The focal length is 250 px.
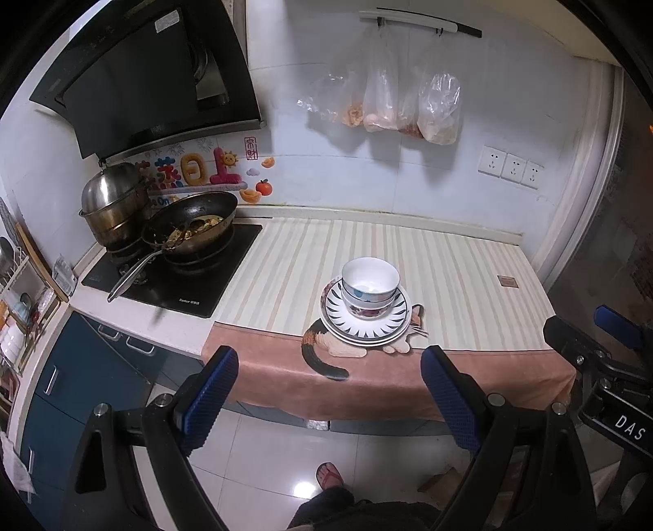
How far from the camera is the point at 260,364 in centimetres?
48.0

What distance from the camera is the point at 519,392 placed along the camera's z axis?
0.423m

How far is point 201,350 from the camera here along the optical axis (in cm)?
49.7

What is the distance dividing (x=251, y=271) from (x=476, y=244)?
0.757 metres

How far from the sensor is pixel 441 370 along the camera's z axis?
0.301 ft

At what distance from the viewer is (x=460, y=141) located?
1.970ft

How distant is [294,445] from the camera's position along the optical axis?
98.6 cm

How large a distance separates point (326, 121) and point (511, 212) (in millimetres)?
716

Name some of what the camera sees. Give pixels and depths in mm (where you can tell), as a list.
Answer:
- steel pot [113,199]
- black hob [170,277]: 652 mm
- sandal [326,472]: 863 mm

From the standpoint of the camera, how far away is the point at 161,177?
2.640 ft

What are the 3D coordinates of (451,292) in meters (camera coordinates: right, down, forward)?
(0.333, 0.041, 0.624)

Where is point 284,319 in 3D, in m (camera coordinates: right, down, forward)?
(-0.104, 0.098, 0.564)

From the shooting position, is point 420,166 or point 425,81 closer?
point 425,81

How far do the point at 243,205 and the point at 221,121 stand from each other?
13.91 inches

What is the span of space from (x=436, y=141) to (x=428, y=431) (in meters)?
1.107

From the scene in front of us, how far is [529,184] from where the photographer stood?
62.6cm

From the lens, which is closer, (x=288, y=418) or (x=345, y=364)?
(x=345, y=364)

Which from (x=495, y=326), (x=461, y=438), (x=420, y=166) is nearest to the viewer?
(x=461, y=438)
